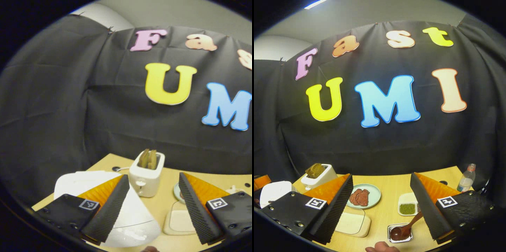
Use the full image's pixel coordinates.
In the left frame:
Where along the depth axis is point (162, 177), counting from the camera?
[A] 40.3 centimeters
[B] 63.9 centimeters
[B]
Between the white toaster located at (148, 175) and point (91, 156), what's the distance?
[A] 50.5 centimeters
[B] 30.2 centimeters
[C] 84.5 centimeters
[D] 141.4 centimeters
[C]
Is the distance from the camera to point (91, 156) smaller than the distance from the camera to the white toaster located at (148, 175)?
[A] Yes
[B] No
[B]
What's the depth to point (121, 200)?
[A] 47.4 centimeters
[B] 21.7 centimeters
[C] 4.6 centimeters
[D] 9.9 centimeters
[D]
